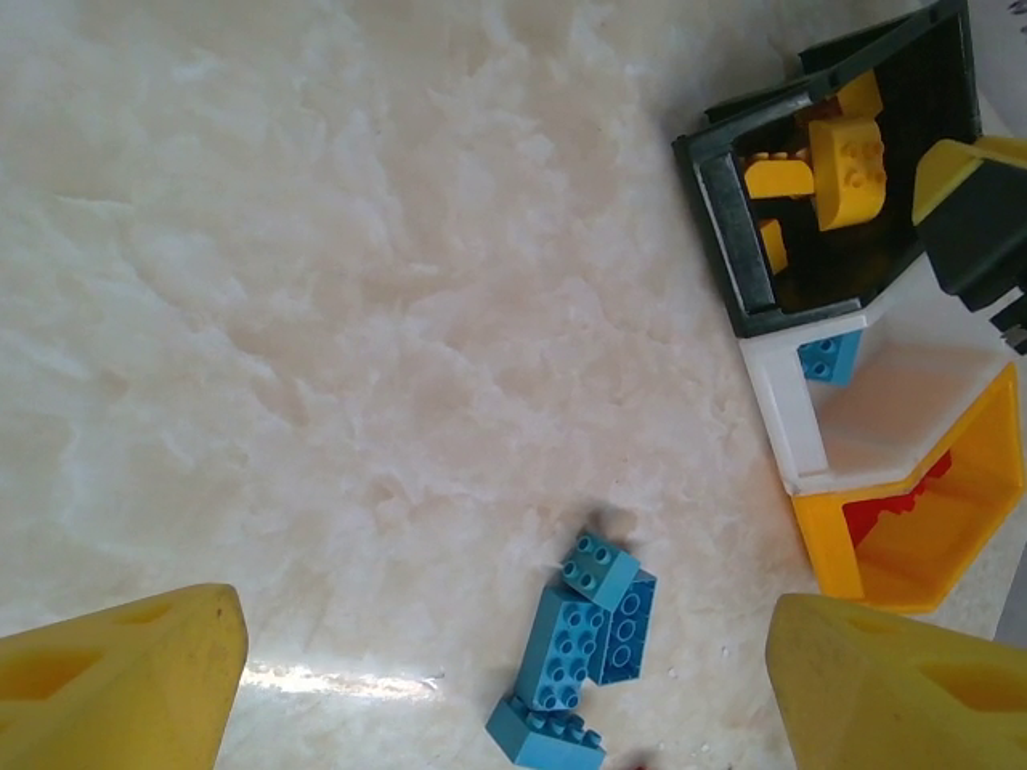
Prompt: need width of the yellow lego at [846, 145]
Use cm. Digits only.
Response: 3.8

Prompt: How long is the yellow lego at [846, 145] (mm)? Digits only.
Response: 58

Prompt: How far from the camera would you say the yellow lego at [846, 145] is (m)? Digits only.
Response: 0.353

